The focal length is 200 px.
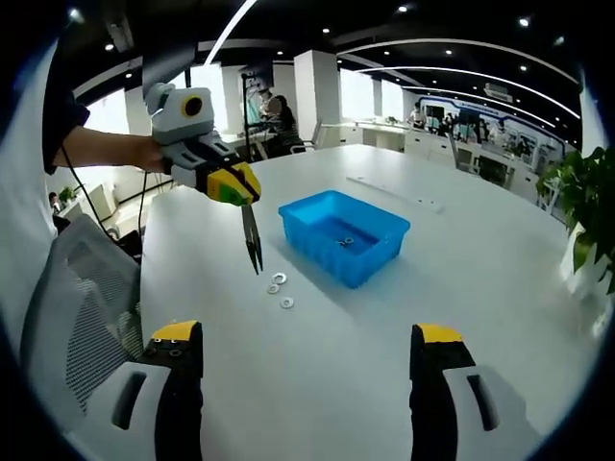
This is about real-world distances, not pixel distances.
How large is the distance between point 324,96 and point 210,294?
4.501 meters

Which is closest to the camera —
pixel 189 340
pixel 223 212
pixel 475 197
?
pixel 189 340

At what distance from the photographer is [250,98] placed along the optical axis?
1.615m

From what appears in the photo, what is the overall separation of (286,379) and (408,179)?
0.636m

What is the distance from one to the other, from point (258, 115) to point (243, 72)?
21.65 inches

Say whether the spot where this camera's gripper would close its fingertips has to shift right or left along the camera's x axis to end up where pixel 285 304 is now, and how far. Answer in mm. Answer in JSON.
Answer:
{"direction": "left", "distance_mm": 30}

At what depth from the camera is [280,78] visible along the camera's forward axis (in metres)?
3.486

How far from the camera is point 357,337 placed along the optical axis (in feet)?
0.591

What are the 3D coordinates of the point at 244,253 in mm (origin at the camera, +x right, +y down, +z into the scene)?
(-100, 28, 306)

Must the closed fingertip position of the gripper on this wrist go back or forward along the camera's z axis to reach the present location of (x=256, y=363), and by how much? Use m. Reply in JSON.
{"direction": "forward", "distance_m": 0.034}

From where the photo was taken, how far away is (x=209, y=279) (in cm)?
25.7

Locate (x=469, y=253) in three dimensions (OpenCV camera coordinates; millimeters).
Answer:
(277, 31, 268)

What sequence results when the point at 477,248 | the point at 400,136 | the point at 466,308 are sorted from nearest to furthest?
the point at 466,308, the point at 477,248, the point at 400,136

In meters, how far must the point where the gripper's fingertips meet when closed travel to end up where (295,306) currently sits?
0.097

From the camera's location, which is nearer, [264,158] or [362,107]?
[264,158]

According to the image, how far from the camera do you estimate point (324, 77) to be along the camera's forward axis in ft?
10.903

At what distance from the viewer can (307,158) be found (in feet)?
2.729

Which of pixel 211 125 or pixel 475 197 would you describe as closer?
pixel 211 125

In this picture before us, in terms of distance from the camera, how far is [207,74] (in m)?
2.749

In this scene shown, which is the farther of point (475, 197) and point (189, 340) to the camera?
point (475, 197)

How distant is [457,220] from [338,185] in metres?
0.318

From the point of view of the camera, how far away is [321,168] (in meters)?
0.690

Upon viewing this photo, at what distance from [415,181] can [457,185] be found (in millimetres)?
184

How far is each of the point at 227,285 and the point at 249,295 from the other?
0.124 feet

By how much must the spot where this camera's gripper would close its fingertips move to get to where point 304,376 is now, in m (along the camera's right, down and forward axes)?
(-0.008, 0.064, 0.024)

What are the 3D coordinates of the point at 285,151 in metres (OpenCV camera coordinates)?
(-0.288, -1.062, 2.402)

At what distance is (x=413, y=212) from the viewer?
1.281ft
